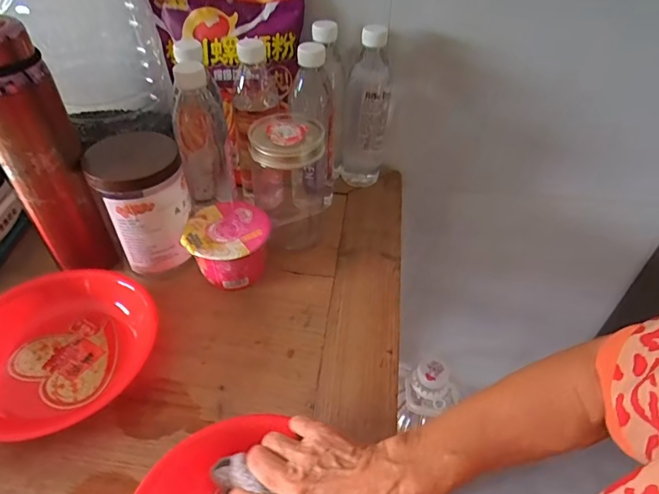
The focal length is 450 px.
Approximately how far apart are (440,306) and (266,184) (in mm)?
544

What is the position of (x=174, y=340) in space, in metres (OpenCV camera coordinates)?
(-0.169, 0.102, 0.492)

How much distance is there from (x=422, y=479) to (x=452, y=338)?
777 mm

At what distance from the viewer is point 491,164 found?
0.775 m

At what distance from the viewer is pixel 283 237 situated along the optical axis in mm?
600

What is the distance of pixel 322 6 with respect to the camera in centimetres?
56.7

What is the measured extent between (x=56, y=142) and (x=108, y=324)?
196 millimetres

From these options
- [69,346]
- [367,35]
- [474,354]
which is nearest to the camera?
[69,346]

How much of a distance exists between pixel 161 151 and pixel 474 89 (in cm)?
44.9

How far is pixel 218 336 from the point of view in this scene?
19.48 inches

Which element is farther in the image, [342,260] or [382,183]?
[382,183]

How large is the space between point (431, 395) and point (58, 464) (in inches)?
25.23

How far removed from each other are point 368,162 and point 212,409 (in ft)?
1.415

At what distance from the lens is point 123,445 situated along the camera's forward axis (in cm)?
40.7

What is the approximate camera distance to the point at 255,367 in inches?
18.44

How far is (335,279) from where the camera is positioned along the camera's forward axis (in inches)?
21.91

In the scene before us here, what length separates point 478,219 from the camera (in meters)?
0.839

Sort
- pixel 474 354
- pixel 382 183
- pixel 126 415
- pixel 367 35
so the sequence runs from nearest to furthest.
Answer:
pixel 126 415
pixel 367 35
pixel 382 183
pixel 474 354

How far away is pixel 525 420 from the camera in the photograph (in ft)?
1.049

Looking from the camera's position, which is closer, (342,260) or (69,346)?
(69,346)

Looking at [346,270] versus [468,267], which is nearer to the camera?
[346,270]

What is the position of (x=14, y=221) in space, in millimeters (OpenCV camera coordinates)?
(-397, -32, 568)

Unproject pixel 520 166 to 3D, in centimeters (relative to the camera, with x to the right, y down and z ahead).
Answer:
(33.1, -13.8, 77.8)
